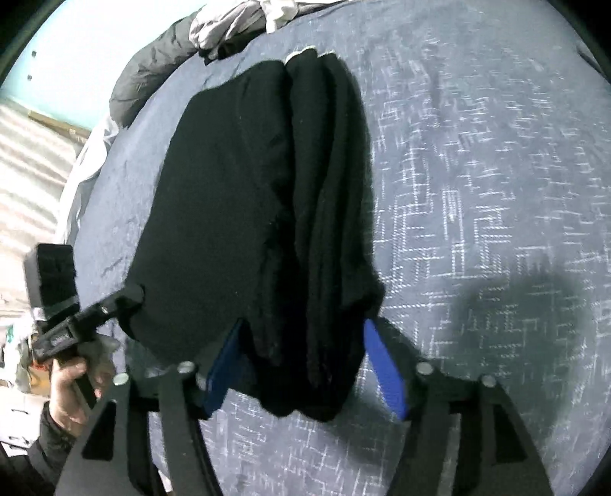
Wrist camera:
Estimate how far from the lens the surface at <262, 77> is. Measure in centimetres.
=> 15.8 cm.
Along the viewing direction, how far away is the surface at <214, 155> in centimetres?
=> 17.4 cm.
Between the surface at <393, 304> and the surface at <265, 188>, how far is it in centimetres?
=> 9.9 cm.
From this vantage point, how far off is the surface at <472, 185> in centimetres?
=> 10.1 cm.
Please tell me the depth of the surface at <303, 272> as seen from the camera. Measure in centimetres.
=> 12.2 cm.
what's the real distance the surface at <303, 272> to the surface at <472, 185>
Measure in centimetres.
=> 10.7 cm.
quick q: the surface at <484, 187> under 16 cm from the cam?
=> Yes.
